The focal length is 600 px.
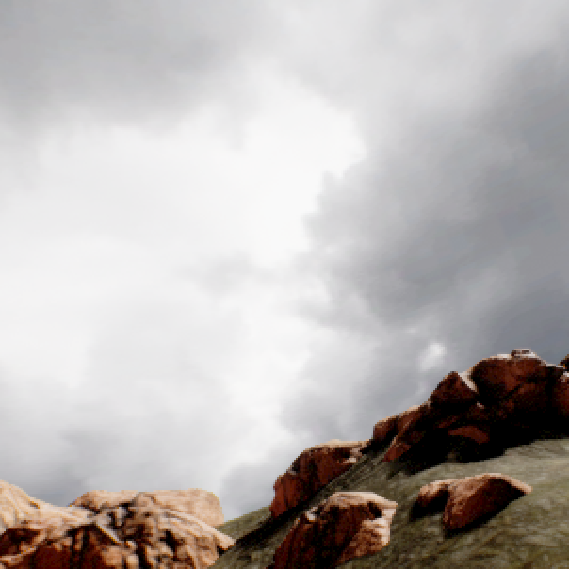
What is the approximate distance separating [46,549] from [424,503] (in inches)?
916

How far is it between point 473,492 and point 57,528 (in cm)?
2688

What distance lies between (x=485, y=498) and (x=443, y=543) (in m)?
2.05

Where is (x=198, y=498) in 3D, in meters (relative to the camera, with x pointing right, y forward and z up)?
(-9.61, 71.07, -25.89)

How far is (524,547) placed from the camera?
1489 cm

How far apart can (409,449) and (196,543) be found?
14.7 metres

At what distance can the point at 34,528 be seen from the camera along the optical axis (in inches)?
1449

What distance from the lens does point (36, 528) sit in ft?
121

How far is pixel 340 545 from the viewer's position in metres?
22.4

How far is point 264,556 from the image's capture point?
1182 inches

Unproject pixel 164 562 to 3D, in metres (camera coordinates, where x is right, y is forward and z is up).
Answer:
(-6.46, 33.54, -15.83)

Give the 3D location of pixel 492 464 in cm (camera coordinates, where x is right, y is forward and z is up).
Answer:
(882, 2356, -777)

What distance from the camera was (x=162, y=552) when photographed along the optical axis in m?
33.9

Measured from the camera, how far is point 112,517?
119ft

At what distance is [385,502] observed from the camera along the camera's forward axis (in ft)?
77.4

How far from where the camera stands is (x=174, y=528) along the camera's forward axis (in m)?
35.3

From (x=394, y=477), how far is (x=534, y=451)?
6.52 metres

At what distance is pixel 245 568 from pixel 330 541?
899cm
